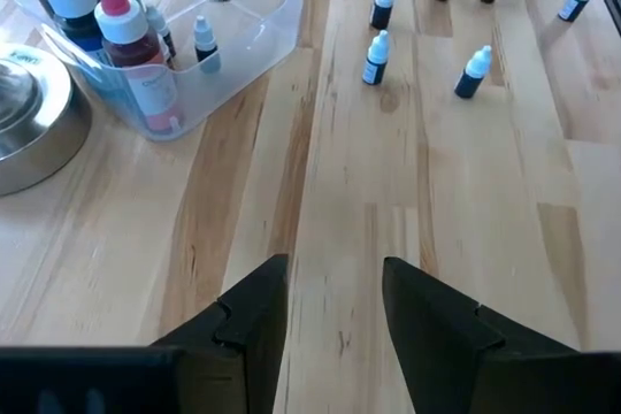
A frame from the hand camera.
What two moves in the plane normal to the approach direction would put the TCP in line with the red bottle? Reply in plain English.
4.7 inches left and 3.0 inches up, then it's aligned.
how much to nudge the hand left or right for the white cap seen at (481, 62)
Reply in plain English.
About 5.4 inches right, I think.
I need the approach-axis distance from the fingertips to the red bottle. Reply in plain English.
Around 6.0 inches to go.
Along the approach direction, how far is the white cap seen at (481, 62) past the fingertips? Reply in plain English.
9.6 inches in the pointing direction.
Estimate the vertical offset, in the gripper's own frame, from the end-effector axis to the white cap seen at (481, 62). Reply in plain English.
Shift 2.6 inches up to line up.
